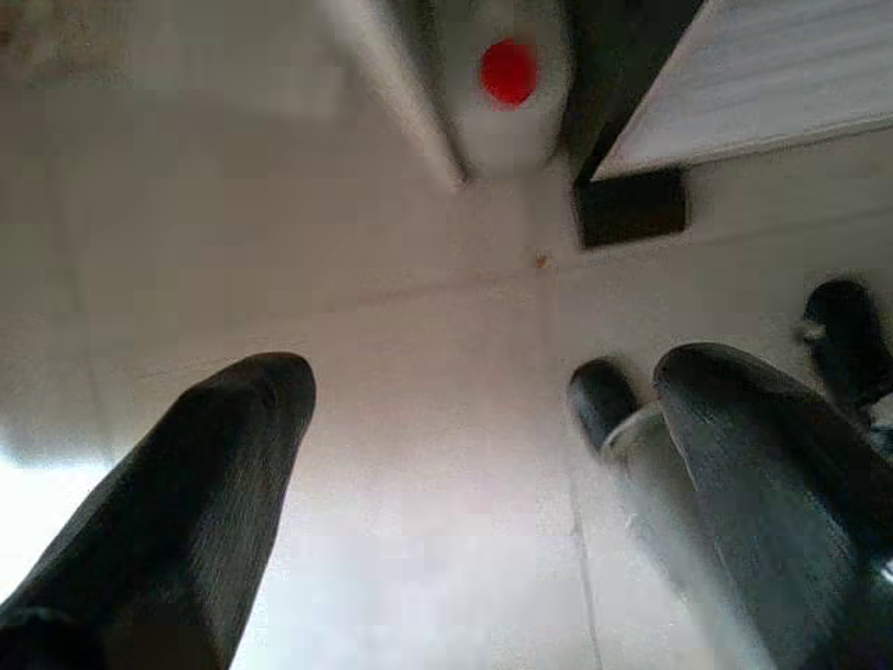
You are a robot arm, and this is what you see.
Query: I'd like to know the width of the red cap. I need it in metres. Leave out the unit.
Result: 0.041
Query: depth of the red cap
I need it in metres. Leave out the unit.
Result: 0.384
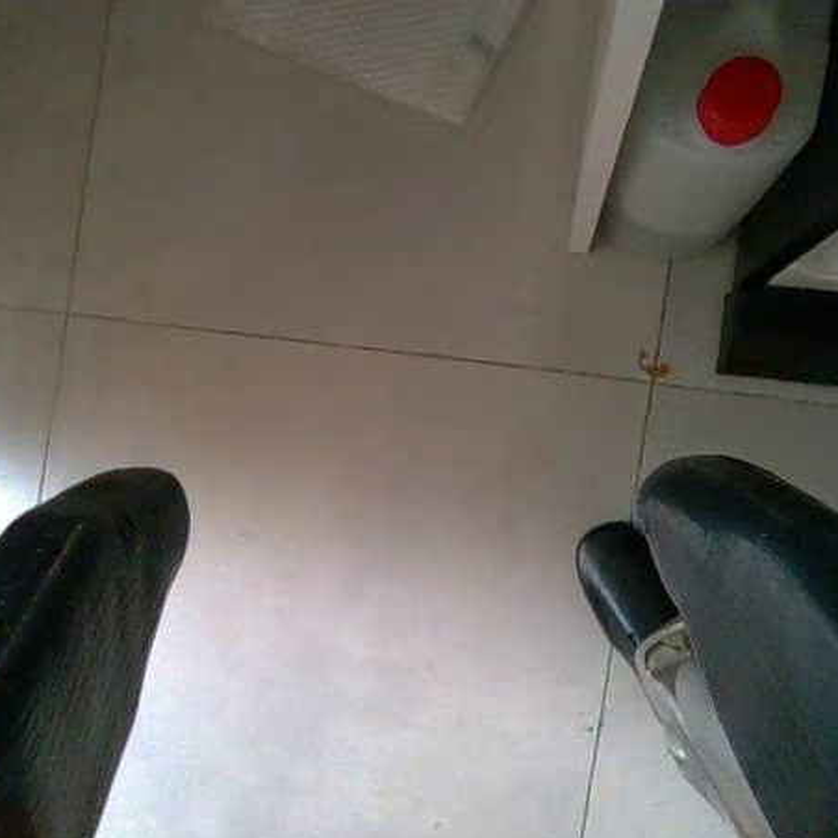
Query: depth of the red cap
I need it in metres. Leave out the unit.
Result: 0.403
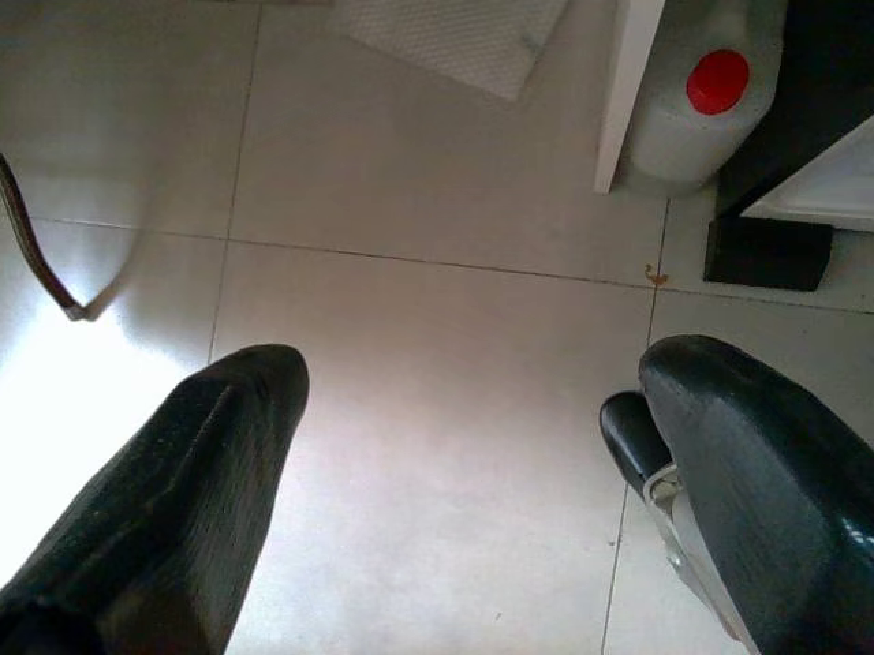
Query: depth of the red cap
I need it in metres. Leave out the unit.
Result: 0.414
